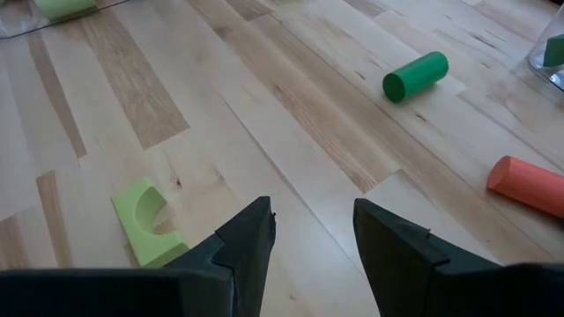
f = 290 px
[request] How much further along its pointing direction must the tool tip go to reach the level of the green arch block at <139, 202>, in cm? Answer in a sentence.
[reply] Counting only the direction the gripper points, the green arch block at <139, 202> is ahead of the jaw tips by 8.1 centimeters.
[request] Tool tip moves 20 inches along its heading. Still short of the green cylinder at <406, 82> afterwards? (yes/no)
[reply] No
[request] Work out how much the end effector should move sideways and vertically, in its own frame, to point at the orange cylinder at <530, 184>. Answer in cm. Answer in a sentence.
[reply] In gripper coordinates, pointing the fingers straight at the orange cylinder at <530, 184> calls for a shift of 16.9 centimeters to the right and 3.5 centimeters down.
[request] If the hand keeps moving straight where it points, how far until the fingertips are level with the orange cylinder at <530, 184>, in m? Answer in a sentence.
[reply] Along the tool axis, the orange cylinder at <530, 184> sits beyond the tool tip by 0.095 meters.
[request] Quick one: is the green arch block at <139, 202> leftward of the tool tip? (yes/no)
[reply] Yes
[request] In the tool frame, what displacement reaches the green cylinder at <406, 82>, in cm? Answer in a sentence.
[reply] In the end effector's own frame, reaching the green cylinder at <406, 82> takes a move of 10.0 centimeters to the right, 3.0 centimeters up and 17.8 centimeters forward.
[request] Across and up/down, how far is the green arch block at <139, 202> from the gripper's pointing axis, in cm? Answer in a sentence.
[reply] To center the green arch block at <139, 202> on the tool axis, the gripper moves 11.5 centimeters to the left and 4.3 centimeters down.
